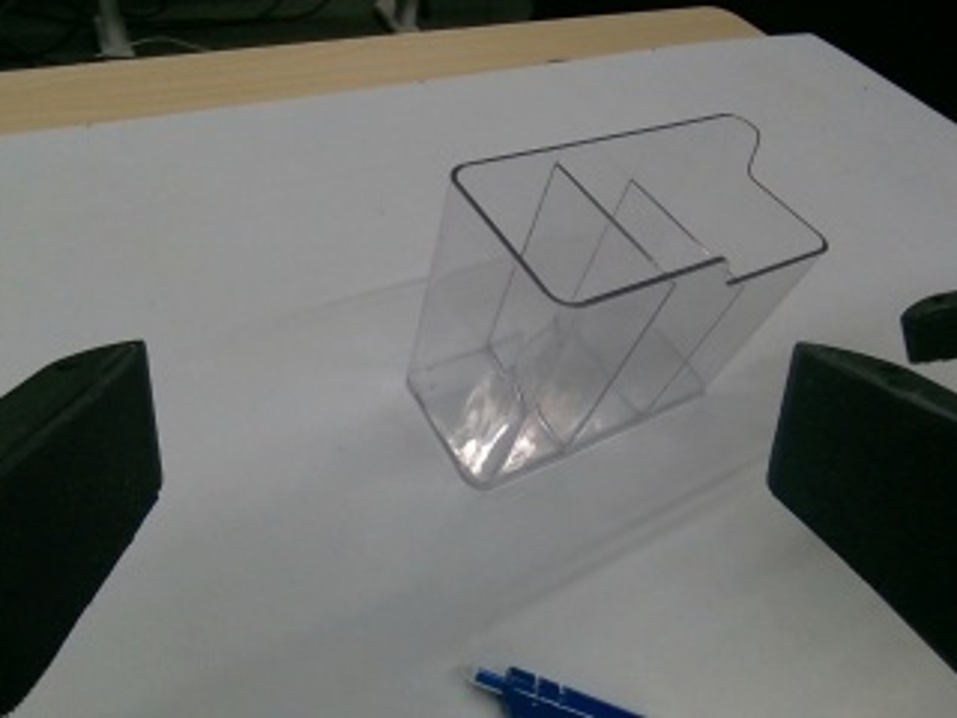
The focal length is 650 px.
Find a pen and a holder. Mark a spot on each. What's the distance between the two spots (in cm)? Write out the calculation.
Pen: pixel (551, 689), depth: about 19.6 cm
Holder: pixel (596, 327), depth: about 17.7 cm
Offset across the image: about 10.9 cm
Depth offset = 19.6 - 17.7 = 1.9 cm
Total distance = sqrt(offset across the image^2 + depth offset^2) = sqrt(10.9^2 + 1.9^2) = 11.1 cm
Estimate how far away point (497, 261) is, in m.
0.180
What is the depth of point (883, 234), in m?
0.389
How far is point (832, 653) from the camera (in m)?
0.225
